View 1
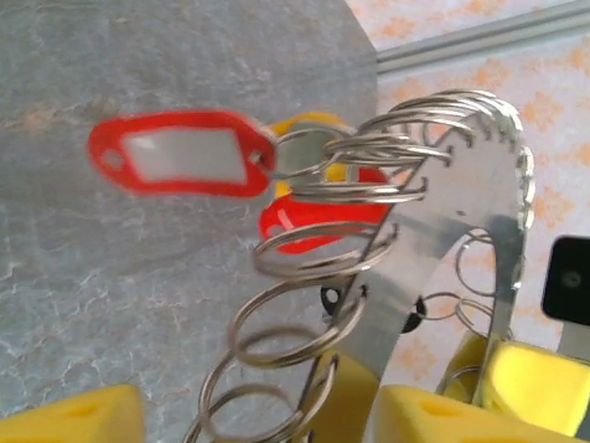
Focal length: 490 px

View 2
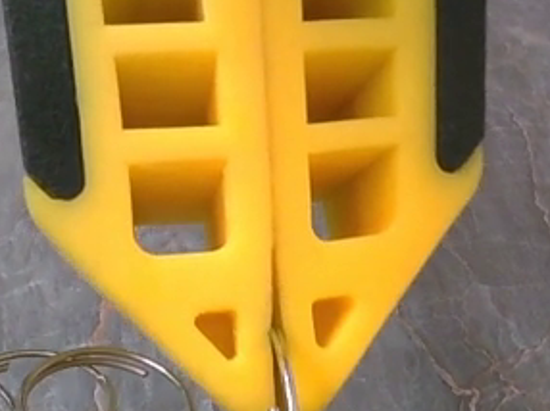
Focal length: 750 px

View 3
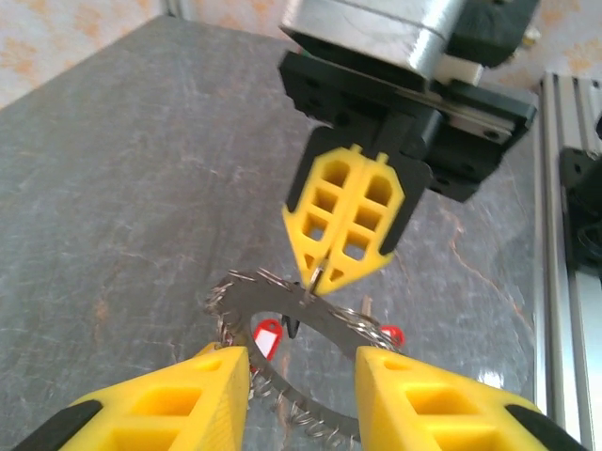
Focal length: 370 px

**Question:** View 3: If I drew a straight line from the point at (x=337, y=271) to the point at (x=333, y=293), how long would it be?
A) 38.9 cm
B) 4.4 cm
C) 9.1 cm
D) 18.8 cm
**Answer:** D)

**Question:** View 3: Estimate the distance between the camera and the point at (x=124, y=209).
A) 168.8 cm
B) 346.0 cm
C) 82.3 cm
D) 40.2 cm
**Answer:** D)

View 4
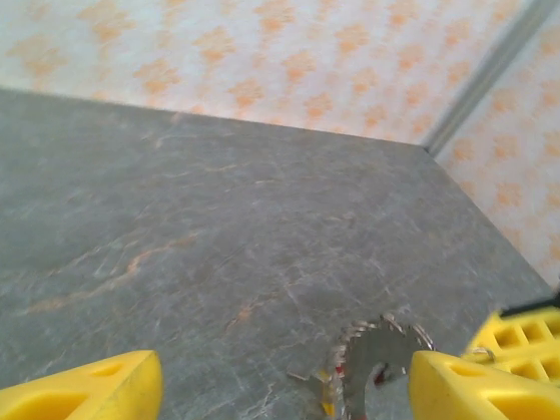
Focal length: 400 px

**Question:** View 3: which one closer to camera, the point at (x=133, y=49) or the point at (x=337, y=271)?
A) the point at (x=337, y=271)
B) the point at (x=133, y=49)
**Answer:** A)

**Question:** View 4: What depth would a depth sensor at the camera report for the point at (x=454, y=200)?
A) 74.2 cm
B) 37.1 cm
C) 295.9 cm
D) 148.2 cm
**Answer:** A)

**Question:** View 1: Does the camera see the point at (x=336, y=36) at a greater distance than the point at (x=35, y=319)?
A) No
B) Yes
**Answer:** B)

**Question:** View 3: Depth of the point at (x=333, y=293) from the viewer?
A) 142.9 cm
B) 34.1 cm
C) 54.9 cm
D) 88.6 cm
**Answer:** B)

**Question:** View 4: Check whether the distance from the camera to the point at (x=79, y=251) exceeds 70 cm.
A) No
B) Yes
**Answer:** A)

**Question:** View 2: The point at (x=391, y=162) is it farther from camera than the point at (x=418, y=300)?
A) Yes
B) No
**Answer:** B)

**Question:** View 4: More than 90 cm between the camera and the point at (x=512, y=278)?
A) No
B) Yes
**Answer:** A)

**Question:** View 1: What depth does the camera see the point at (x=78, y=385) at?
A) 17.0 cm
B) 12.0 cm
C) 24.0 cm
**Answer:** C)

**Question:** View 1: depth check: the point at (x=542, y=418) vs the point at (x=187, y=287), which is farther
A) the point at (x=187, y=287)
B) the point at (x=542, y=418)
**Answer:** A)

